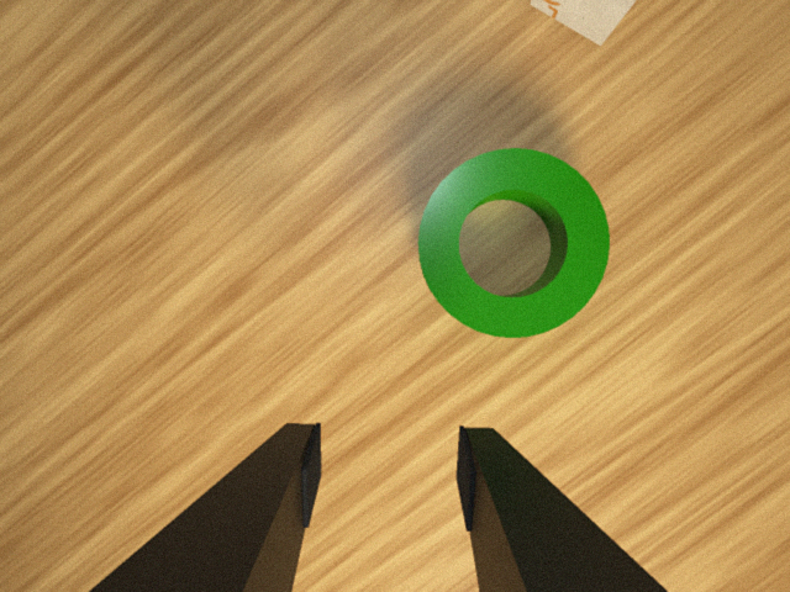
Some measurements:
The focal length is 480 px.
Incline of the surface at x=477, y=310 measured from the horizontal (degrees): 0
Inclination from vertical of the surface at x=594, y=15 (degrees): 0
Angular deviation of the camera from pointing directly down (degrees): 4
